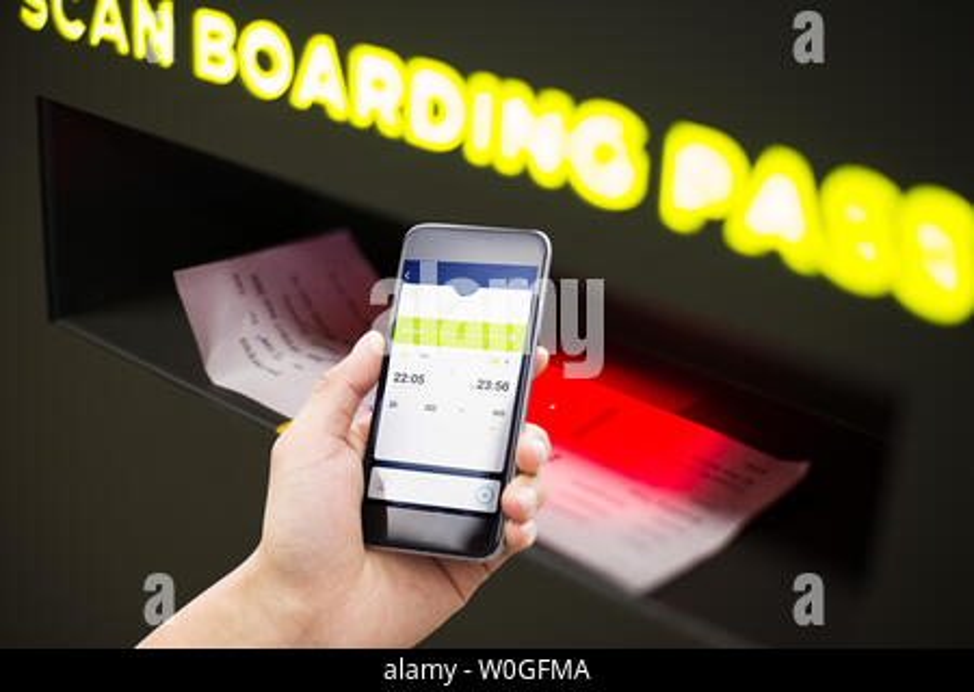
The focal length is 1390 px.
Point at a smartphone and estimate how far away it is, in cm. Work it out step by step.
Location: (453, 388)
Edge pixels: (423, 552), (483, 228)
Apparent span = √((483 − 423)² + (552 − 228)²) = 330 px
Physical span ≈ 13.3 cm
Depth = focal length × physical span / apparent span = 1390 × 13.3 / 330 = 56.0 cm
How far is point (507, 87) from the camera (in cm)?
53.3
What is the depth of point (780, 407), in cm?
60.7
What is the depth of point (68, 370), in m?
0.752
